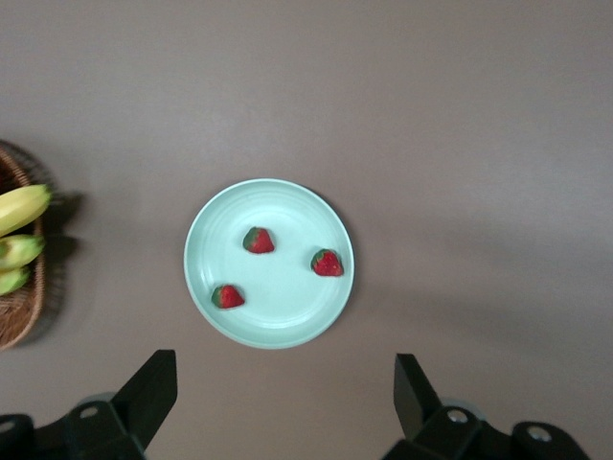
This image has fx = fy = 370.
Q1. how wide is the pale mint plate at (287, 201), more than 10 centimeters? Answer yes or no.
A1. Yes.

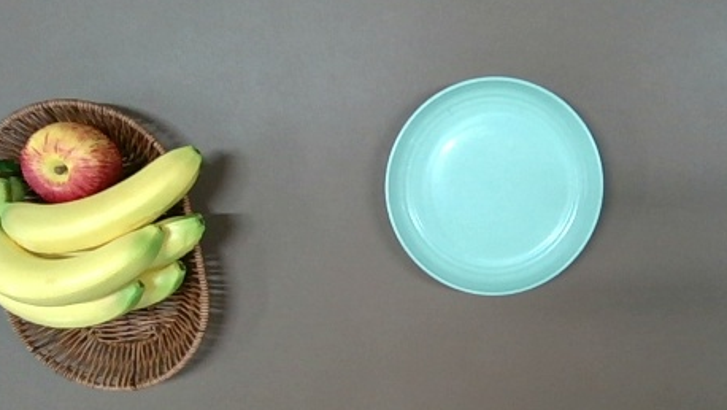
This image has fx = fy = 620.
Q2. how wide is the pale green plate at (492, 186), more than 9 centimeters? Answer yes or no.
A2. Yes.

